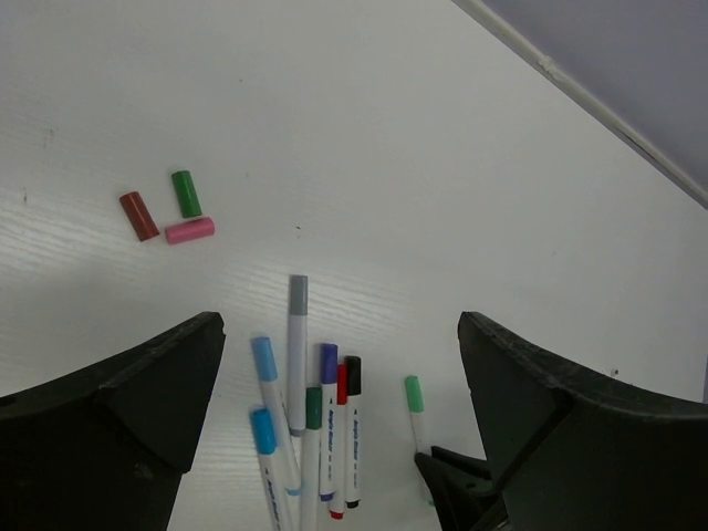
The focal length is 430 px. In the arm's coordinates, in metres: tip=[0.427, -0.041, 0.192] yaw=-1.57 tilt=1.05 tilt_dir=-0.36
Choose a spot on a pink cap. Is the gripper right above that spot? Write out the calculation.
Pink cap: at (202, 227)
Where the gripper would land: (215, 309)
Error right in the image ≈ -0.011 m
Error up in the image ≈ 0.055 m
Image right, in the arm's axes = (cos(yaw), sin(yaw)) = (cos(-1.57), sin(-1.57)) = (0.001, -1.000)
Image up, in the arm's axes = (-sin(yaw), cos(yaw)) = (1.000, 0.001)
Move = error right · image right + error up · image up = -0.011 · (0.001, -1.000) + 0.055 · (1.000, 0.001) = (0.055, 0.011) m
New position = tip + move = (0.427, -0.041) + (0.055, 0.011) = (0.482, -0.030) m
Length of the move = √(0.055² + 0.011²) = 0.056 m
Lined up (within 0.02 m)? 0.056 ≥ 0.02, so no
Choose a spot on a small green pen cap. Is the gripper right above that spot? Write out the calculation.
Small green pen cap: at (183, 183)
Where the gripper would land: (215, 309)
Error right in the image ≈ -0.025 m
Error up in the image ≈ 0.083 m
Image right, in the arm's axes = (cos(yaw), sin(yaw)) = (cos(-1.57), sin(-1.57)) = (0.001, -1.000)
Image up, in the arm's axes = (-sin(yaw), cos(yaw)) = (1.000, 0.001)
Move = error right · image right + error up · image up = -0.025 · (0.001, -1.000) + 0.083 · (1.000, 0.001) = (0.083, 0.025) m
New position = tip + move = (0.427, -0.041) + (0.083, 0.025) = (0.510, -0.016) m
Length of the move = √(0.083² + 0.025²) = 0.087 m
Lined up (within 0.02 m)? 0.087 ≥ 0.02, so no
